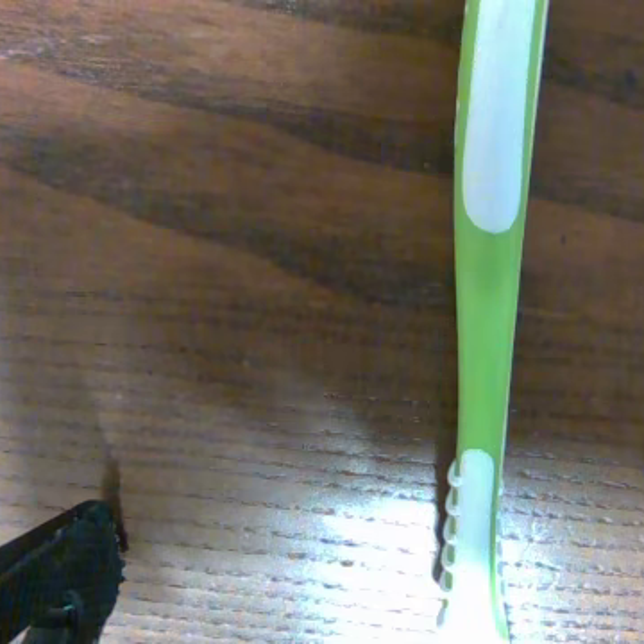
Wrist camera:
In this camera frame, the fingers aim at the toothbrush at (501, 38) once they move up.
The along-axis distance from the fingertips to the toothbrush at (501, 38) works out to 0.012 metres.
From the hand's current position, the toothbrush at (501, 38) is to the right.
